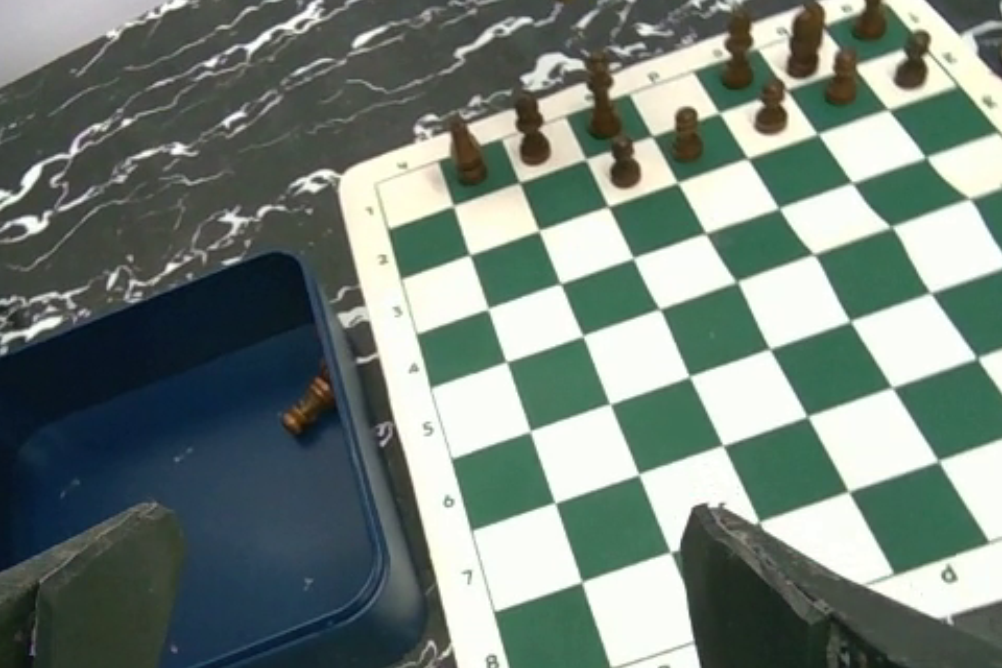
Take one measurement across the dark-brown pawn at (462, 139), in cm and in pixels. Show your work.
Real size ≈ 4.0 cm
Endpoints: (455, 114), (476, 184)
Size in pixels = √((476 − 455)² + (184 − 114)²) = 73 px
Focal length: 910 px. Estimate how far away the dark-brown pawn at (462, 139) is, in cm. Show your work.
Depth = focal length × real size ÷ size in pixels = 910 × 4.0 ÷ 73 = 49.9 cm
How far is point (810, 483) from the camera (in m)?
0.361
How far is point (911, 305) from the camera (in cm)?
39.1
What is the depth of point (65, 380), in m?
0.444
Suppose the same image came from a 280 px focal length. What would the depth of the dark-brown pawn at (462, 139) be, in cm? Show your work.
Depth = focal length × real size ÷ size in pixels = 280 × 4.0 ÷ 73 = 15.3 cm
